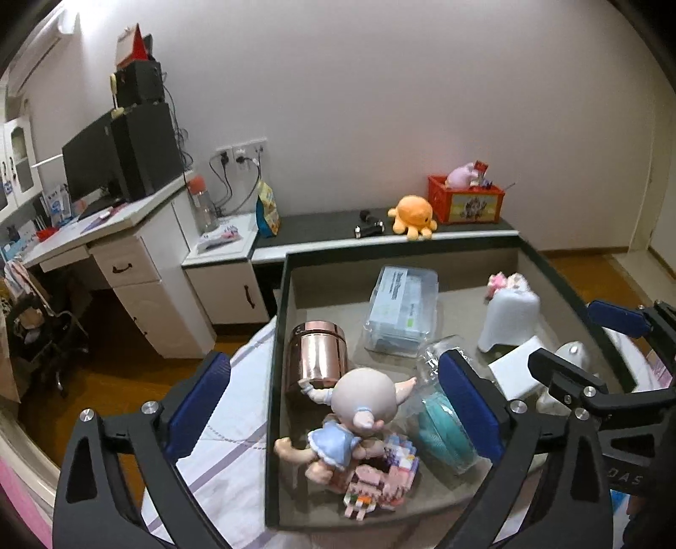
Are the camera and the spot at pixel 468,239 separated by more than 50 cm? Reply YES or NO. NO
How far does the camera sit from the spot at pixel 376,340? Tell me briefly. Roughly 20.6 cm.
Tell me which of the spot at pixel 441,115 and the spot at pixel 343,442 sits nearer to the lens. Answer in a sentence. I'd say the spot at pixel 343,442.
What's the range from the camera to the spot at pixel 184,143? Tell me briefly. Maybe 96.3 cm.
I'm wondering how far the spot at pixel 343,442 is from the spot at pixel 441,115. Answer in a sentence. It comes to 126.8 cm.
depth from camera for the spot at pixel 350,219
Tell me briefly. About 112.5 cm.
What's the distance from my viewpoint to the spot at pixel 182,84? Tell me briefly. Around 77.9 cm.
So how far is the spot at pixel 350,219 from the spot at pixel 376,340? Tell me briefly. roughly 96.9 cm
